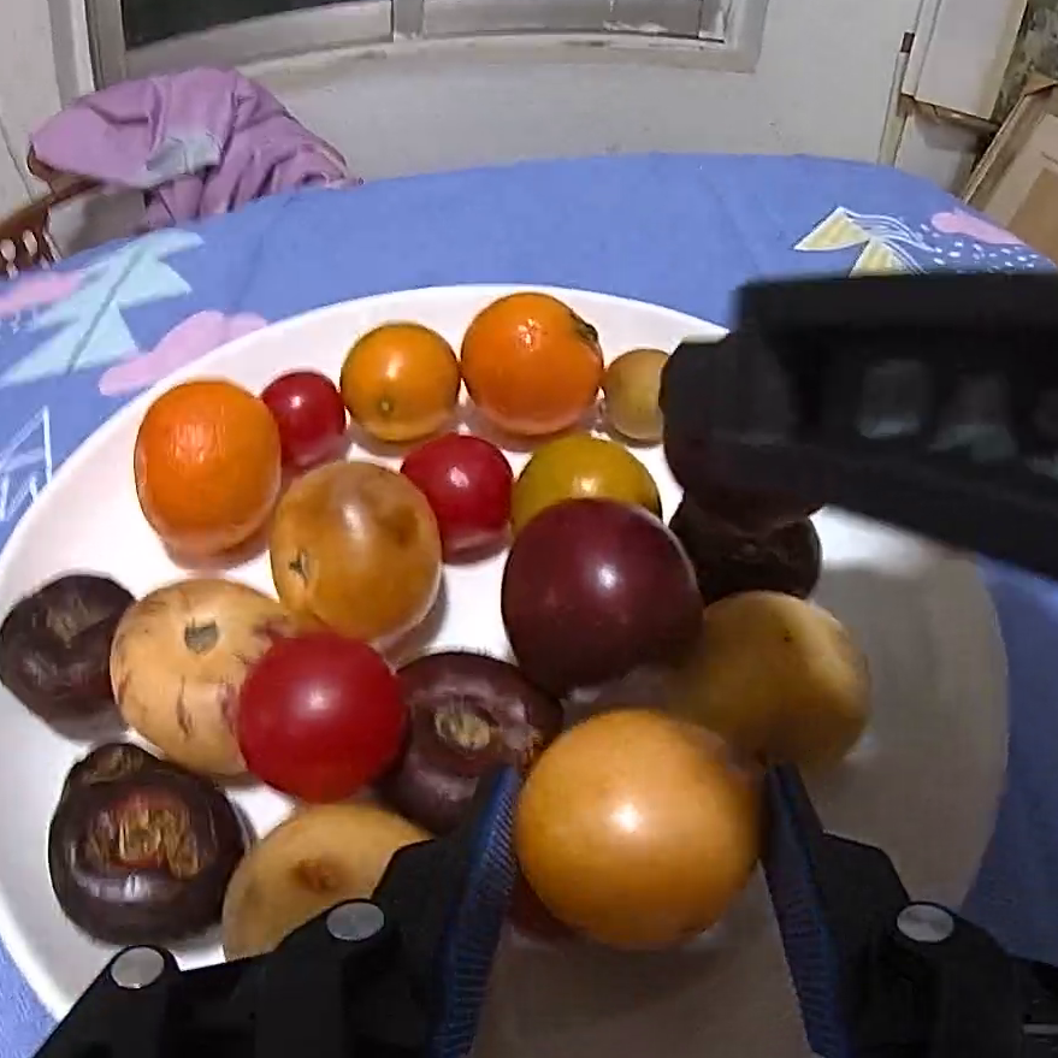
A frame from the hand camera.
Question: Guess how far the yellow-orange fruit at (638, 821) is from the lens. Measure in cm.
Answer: 10.0 cm.

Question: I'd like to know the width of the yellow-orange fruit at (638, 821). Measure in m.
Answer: 0.037 m.

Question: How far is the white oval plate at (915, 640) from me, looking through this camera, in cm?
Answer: 16.7 cm.

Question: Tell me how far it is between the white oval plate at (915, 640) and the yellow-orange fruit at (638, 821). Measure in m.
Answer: 0.096 m.

